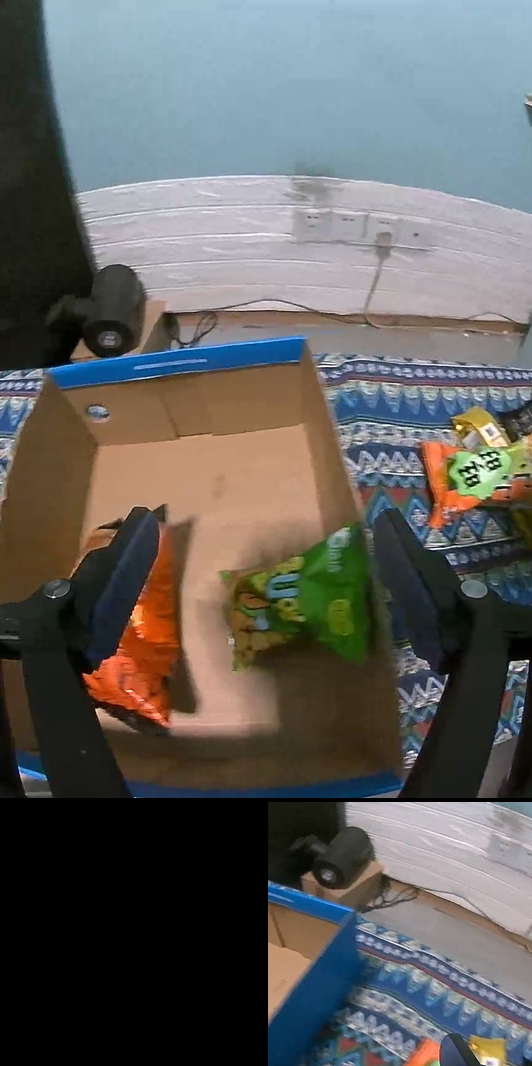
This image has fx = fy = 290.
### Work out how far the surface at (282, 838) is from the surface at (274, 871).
Approximately 10.3 centimeters.

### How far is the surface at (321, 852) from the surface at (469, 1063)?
Approximately 85.4 centimeters.

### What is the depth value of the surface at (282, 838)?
Approximately 76.0 centimeters.

